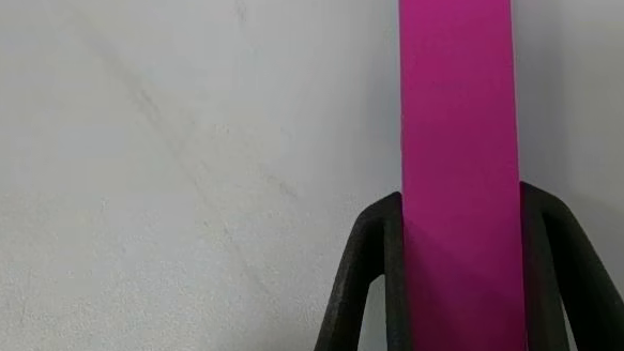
**Please tell me whether the pink strip @ (x=459, y=117) or point (x=202, y=4) is farther from the camera. Reply in plain English.**
Point (x=202, y=4) lies farther out.

**What distance is point (x=447, y=37) from the camera at? No need to be exact. Reply in plain English.**
Depth: 5 in.

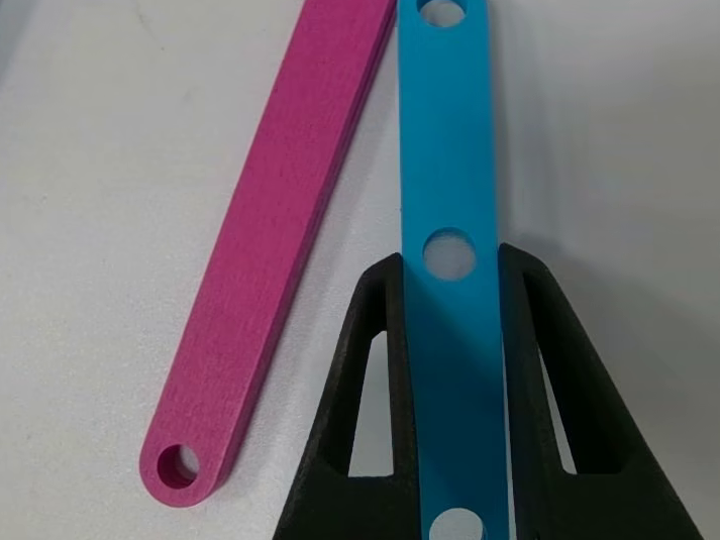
**What distance is the blue strip @ (x=448, y=132) from the camera at? No need to be exact. Reply in plain English.**
Depth: 5 in.

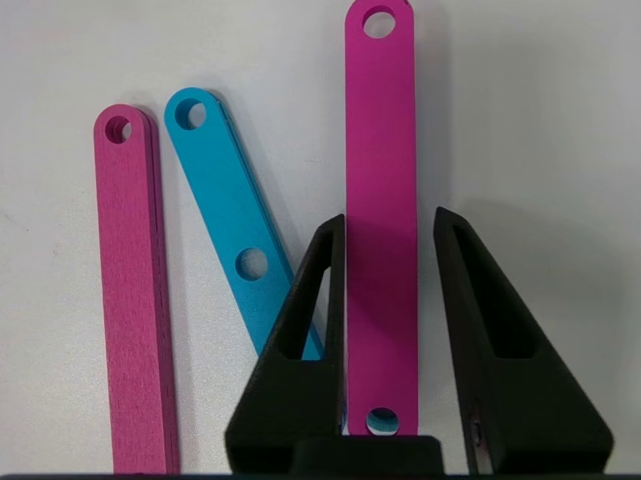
**What distance is the pink strip @ (x=131, y=294) from the camera at? No need to be exact. Reply in plain English.**
Depth: 6 in.

